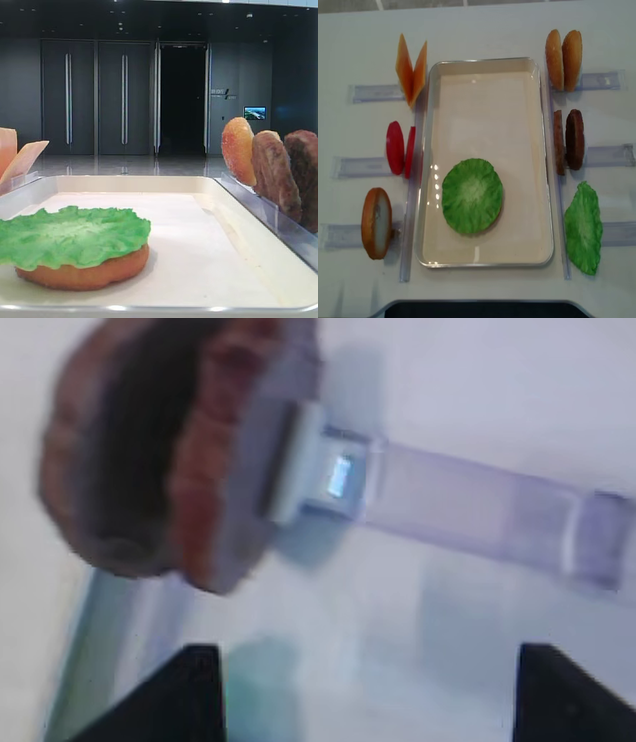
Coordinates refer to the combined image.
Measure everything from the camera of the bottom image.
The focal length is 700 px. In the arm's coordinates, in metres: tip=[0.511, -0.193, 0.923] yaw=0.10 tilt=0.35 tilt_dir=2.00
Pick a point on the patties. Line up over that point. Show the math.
Patties: at (182, 444)
Spot straight below the gripper: (409, 594)
Gap right in the picture: about -0.050 m
Gap up in the picture: about 0.047 m
Picture right, in the arm's axes = (cos(yaw), sin(yaw)) = (cos(0.10), sin(0.10)) = (0.995, 0.100)
Picture up, in the arm's axes = (-sin(yaw), cos(yaw)) = (-0.100, 0.995)
Move = gap right * picture right + gap up * picture up = -0.050 * (0.995, 0.100) + 0.047 * (-0.100, 0.995) = (-0.054, 0.042) m
New position = tip + move = (0.511, -0.193) + (-0.054, 0.042) = (0.457, -0.151) m
Length of the move = sqrt((-0.054)^2 + 0.042^2) = 0.068 m
Lined up to begin with (within 0.02 m)? 0.068 >= 0.02, so no
